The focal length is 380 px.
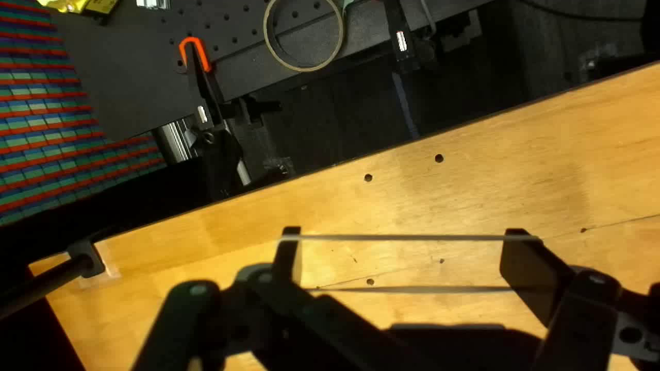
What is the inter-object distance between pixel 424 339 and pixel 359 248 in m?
0.345

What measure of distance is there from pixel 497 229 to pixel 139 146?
1.051 m

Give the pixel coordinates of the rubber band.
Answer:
(397, 237)

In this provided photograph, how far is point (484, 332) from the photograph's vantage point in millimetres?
95

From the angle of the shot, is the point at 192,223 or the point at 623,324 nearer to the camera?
the point at 623,324

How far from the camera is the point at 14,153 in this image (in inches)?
30.42

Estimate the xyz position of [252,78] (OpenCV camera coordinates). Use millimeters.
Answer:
(-90, -125, 431)

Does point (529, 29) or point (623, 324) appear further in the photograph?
point (529, 29)

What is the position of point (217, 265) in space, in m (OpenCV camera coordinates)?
(-0.148, 0.101, 0.490)

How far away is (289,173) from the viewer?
50.10 inches

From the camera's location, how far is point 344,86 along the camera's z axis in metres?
1.144

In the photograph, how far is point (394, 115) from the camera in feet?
3.732

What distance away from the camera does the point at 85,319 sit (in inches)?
22.61

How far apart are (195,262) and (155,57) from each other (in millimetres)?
258

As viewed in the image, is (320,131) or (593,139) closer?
(593,139)

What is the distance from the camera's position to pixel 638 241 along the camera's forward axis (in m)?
0.363

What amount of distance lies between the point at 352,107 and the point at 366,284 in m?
0.798

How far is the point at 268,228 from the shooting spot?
45.4 cm
